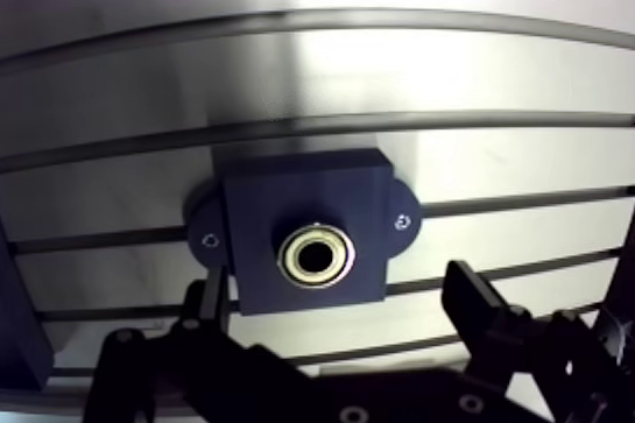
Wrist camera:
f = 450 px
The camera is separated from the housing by 7.6 in.
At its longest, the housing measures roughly 4.7 in.
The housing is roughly 3.0 in across.
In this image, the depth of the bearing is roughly 7.7 in.
